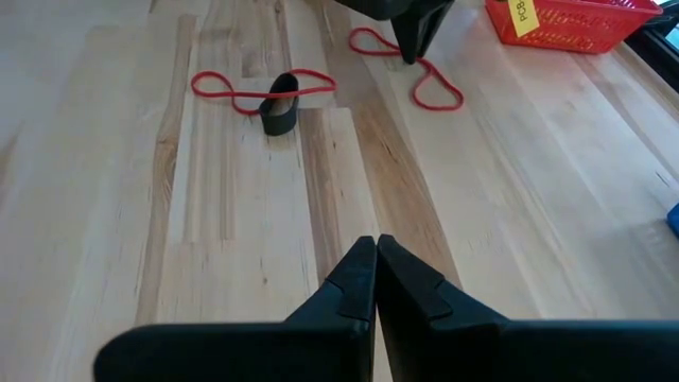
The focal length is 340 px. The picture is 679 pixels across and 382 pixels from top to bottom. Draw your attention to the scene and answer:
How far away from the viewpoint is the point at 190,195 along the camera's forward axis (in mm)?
224

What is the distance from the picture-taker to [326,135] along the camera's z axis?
0.882ft

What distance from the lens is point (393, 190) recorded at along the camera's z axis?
0.809ft

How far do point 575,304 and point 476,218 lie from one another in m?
0.08

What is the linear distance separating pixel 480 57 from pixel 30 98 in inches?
15.55

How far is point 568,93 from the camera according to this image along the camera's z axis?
34.1 cm

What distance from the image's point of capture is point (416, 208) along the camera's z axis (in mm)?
240

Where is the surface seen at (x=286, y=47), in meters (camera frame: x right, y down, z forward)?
(-0.056, -0.137, 0.326)

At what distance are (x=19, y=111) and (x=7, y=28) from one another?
110mm

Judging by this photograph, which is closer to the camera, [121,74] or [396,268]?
[396,268]

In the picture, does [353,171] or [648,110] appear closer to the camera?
[353,171]

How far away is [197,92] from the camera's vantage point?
276 millimetres

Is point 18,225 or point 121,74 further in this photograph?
point 121,74

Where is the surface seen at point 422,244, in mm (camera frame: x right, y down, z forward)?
(50, 35, 225)

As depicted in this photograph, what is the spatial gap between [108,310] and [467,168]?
0.820ft

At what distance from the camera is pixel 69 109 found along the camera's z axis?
251 millimetres

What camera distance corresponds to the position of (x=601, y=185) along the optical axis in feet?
0.90

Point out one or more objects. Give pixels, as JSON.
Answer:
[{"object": "short black band", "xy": [280, 117]}]
